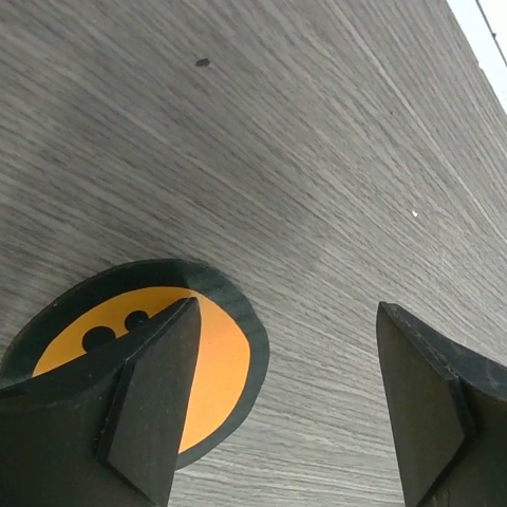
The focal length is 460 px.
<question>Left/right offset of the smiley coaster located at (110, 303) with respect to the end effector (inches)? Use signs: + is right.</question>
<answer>-2.0</answer>
